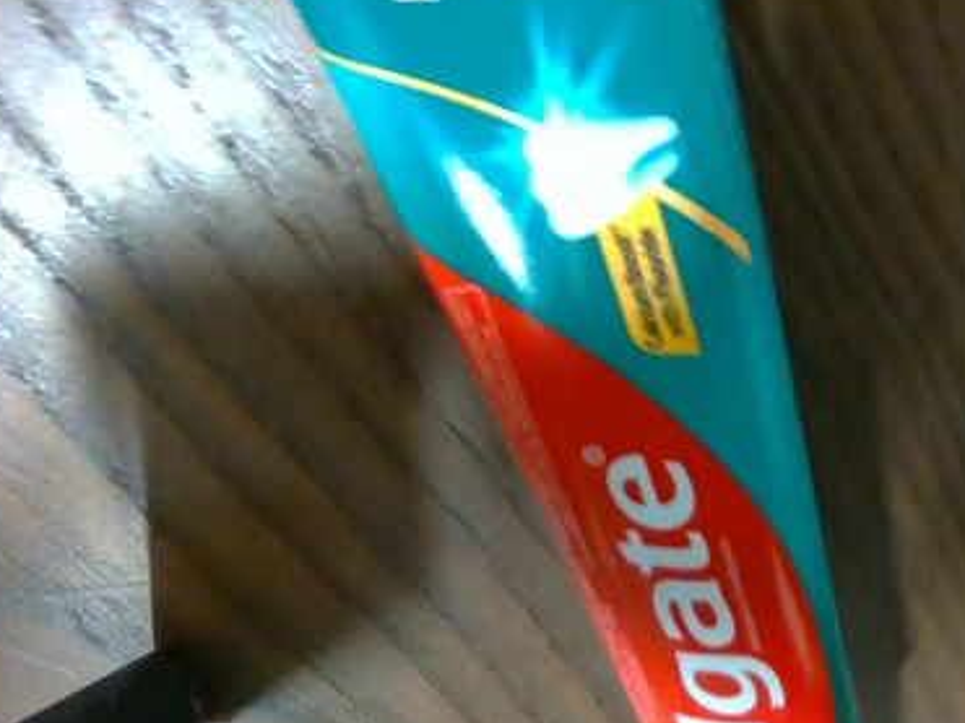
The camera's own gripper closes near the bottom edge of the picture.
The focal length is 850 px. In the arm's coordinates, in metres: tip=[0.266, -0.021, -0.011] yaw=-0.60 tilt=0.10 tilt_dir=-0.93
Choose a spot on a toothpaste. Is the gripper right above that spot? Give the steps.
Toothpaste: at (518, 37)
Spot straight below the gripper: (580, 660)
Gap right in the image ≈ -0.006 m
Gap up in the image ≈ 0.069 m
Image right, in the arm's axes = (cos(yaw), sin(yaw)) = (cos(-0.60), sin(-0.60)) = (0.825, -0.565)
Image up, in the arm's axes = (-sin(yaw), cos(yaw)) = (0.565, 0.825)
Move = gap right × image right + gap up × image up = -0.006 × (0.825, -0.565) + 0.069 × (0.565, 0.825) = (0.034, 0.060) m
Goal = tip + move = (0.266, -0.021) + (0.034, 0.060) = (0.300, 0.039) m
Length of the move = √(0.034² + 0.060²) = 0.069 m
Lined up (within 0.02 m)? 0.069 ≥ 0.02, so no
